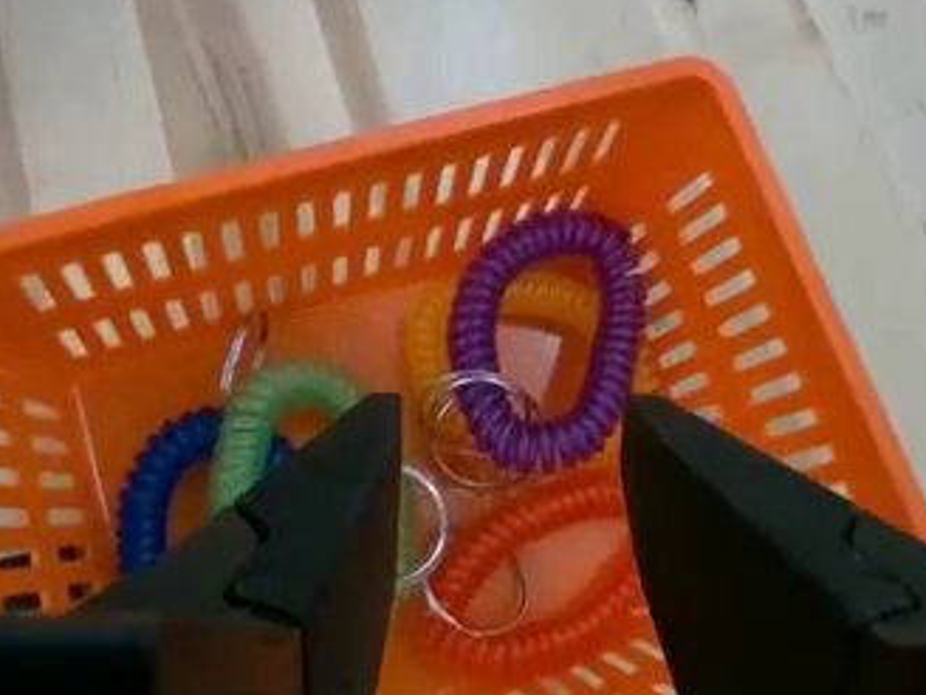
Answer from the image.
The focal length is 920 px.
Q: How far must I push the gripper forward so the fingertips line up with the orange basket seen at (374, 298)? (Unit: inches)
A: 3.8 inches
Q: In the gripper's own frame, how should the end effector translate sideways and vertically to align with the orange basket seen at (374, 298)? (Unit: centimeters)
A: 2.3 centimeters left, then 2.3 centimeters down
